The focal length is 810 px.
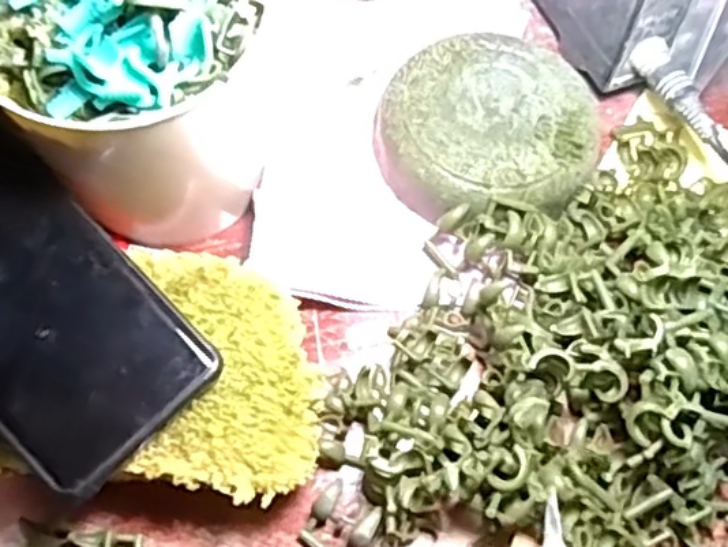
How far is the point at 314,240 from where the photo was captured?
378 mm

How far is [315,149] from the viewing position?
15.70 inches

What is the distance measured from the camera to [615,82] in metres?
0.417

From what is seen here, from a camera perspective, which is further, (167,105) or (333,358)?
(333,358)

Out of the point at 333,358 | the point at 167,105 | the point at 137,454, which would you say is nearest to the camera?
the point at 167,105

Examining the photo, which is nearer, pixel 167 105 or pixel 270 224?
pixel 167 105

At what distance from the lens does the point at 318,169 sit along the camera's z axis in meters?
0.395

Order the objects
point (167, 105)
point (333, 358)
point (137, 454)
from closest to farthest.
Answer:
point (167, 105) < point (137, 454) < point (333, 358)

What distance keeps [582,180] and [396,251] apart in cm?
9.4

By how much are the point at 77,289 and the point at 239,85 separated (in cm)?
13.3

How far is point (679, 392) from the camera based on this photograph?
1.029 feet

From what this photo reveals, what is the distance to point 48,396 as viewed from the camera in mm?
300

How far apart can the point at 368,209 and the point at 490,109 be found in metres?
0.075

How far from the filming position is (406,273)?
38.7 centimetres

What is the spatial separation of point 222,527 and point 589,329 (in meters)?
0.173

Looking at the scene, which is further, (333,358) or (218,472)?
(333,358)

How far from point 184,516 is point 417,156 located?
0.187 metres

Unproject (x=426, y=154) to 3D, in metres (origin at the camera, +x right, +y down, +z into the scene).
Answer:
(0.029, -0.056, 0.375)

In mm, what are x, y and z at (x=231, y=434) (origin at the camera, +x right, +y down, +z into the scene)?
(-52, 62, 318)

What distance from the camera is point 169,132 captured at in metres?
0.354

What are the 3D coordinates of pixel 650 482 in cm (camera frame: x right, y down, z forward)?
(11.4, 8.3, 33.1)

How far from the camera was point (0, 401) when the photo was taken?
0.974ft

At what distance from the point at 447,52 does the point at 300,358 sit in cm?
17.0
